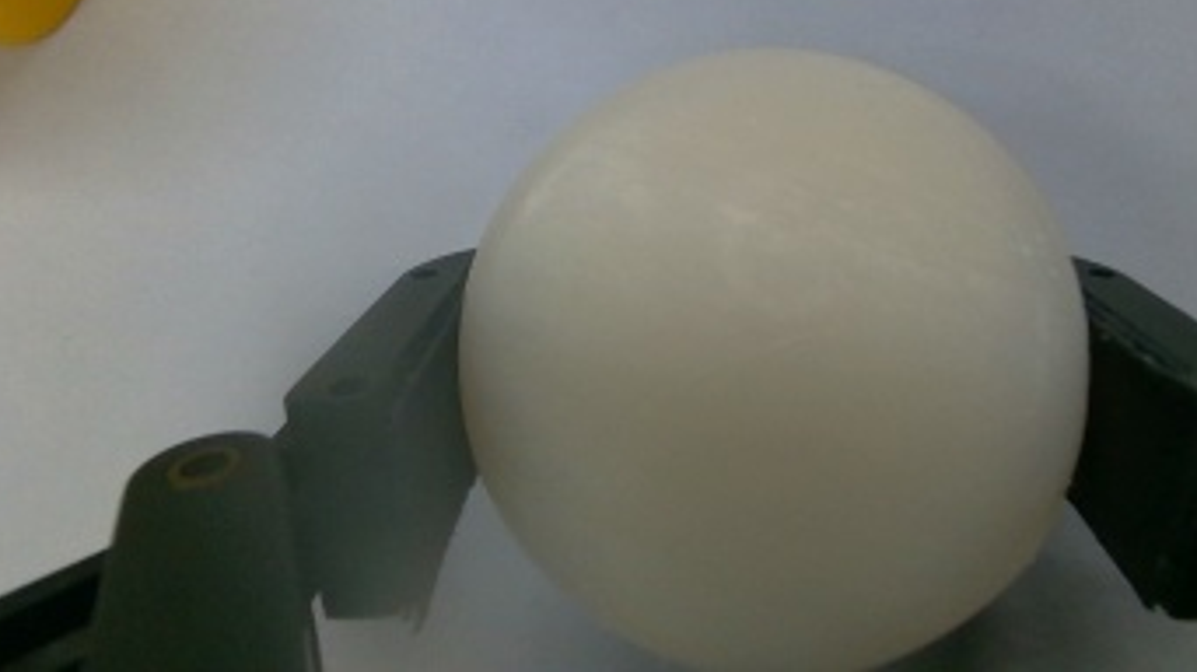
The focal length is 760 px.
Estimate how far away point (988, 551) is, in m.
0.071
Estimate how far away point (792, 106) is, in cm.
7.4
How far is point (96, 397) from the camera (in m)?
0.129
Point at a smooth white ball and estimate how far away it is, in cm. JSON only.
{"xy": [775, 341], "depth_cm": 6.7}
